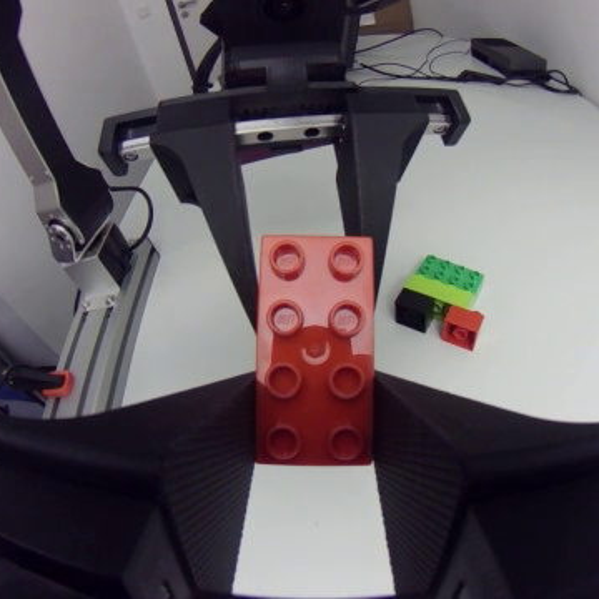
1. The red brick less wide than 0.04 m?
Yes
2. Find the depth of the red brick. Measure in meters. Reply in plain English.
0.099 m, roughly.
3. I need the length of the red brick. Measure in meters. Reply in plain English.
0.061 m.
